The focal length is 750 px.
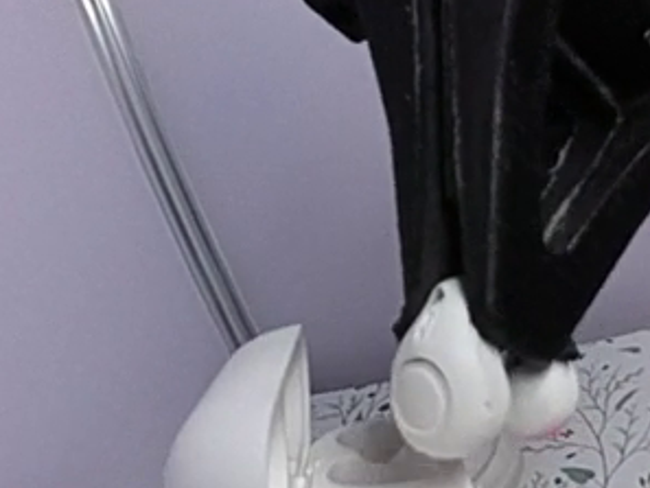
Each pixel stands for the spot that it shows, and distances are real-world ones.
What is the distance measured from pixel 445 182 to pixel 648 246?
68.4 centimetres

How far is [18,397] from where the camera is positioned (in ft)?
2.106

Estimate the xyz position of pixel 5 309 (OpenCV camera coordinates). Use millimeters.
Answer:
(-299, 60, 654)

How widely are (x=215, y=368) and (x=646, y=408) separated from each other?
52.4 cm

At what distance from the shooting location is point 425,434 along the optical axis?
9.1cm

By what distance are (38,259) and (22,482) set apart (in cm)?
21.6

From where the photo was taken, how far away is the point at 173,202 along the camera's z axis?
893 millimetres

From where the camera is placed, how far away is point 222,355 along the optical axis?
925 millimetres

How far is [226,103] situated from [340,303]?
26.6 cm

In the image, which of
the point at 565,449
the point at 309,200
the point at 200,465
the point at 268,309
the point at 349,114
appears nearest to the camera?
the point at 200,465

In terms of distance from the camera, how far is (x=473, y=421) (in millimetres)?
89

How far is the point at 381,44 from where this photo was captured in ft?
0.397

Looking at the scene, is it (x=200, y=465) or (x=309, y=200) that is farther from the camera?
(x=309, y=200)

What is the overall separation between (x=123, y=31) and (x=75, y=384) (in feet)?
1.362

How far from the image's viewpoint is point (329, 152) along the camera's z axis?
80.7cm

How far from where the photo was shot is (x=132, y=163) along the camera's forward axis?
863 mm

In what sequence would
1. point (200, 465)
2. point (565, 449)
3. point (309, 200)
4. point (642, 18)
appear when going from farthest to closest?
point (309, 200), point (565, 449), point (642, 18), point (200, 465)

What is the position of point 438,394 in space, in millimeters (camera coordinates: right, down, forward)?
(14, 19, 90)

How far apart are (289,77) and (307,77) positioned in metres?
0.021

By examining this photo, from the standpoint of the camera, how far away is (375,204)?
31.88 inches

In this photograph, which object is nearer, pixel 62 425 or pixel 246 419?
pixel 246 419

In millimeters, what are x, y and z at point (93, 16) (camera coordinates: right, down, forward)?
(-280, -269, 838)
